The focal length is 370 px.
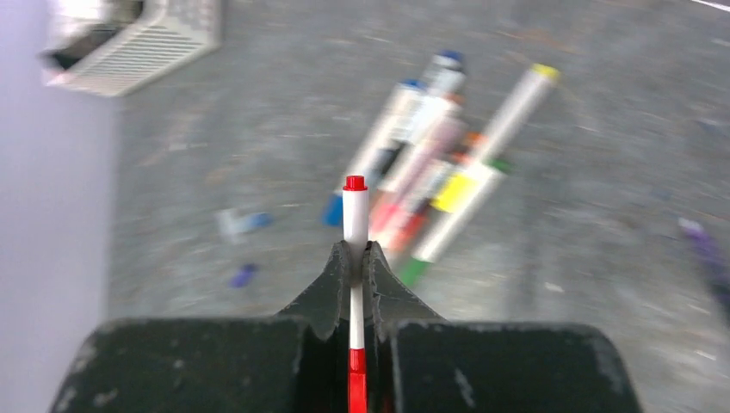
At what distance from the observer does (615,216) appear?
0.23m

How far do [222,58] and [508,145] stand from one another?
0.37 m

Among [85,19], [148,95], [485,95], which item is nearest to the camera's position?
[485,95]

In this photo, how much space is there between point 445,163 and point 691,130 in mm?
146

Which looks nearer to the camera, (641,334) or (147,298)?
(641,334)

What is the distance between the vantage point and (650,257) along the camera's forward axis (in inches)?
8.60

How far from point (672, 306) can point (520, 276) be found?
8.3 centimetres

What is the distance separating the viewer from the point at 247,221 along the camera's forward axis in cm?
41.0

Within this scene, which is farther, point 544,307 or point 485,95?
point 485,95

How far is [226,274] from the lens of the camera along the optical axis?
16.64 inches

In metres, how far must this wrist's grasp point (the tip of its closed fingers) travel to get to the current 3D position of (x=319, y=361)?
0.10

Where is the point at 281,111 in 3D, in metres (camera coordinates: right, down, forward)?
(-0.087, -0.103, 0.398)

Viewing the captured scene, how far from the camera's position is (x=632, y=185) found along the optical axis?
226 millimetres

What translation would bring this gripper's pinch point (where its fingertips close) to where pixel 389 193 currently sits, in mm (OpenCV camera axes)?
(23, -29, 155)

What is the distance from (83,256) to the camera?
0.62 metres

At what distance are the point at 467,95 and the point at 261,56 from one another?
10.03 inches

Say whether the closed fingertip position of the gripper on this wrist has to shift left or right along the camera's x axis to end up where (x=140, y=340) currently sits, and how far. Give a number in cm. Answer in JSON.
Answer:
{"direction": "left", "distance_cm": 1.8}

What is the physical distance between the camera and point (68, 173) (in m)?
0.61

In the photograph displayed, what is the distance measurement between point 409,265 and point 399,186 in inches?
2.52

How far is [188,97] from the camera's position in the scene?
497 millimetres

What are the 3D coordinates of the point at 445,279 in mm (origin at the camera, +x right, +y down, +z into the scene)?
(63, 55, 285)

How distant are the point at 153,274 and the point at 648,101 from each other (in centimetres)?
56.1

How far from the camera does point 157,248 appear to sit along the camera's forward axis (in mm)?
507

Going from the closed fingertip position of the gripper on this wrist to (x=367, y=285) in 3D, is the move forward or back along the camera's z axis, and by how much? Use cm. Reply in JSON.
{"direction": "back", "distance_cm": 5.1}

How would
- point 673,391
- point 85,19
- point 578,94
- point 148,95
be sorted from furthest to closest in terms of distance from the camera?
1. point 148,95
2. point 85,19
3. point 578,94
4. point 673,391

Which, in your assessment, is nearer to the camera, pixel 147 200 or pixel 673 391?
pixel 673 391

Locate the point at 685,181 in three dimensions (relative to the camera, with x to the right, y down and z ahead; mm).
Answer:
(186, -15, 213)
